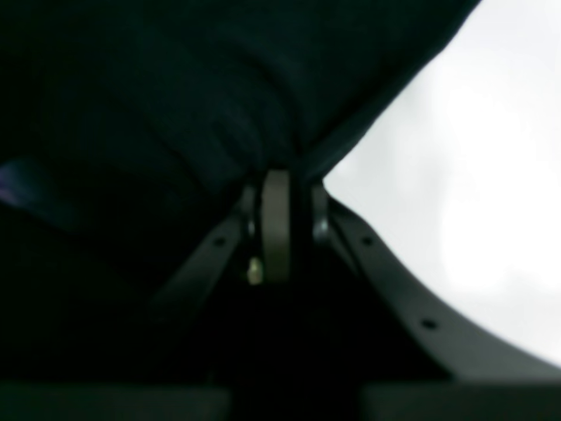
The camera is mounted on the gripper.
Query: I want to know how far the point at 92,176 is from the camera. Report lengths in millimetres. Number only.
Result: 133
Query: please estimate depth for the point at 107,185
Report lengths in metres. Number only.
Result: 0.132
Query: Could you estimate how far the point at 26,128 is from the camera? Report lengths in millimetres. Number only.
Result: 134
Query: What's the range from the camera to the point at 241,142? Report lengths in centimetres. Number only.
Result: 12.9
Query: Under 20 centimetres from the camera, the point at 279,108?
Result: Yes.
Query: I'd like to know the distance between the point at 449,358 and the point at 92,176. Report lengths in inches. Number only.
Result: 5.4
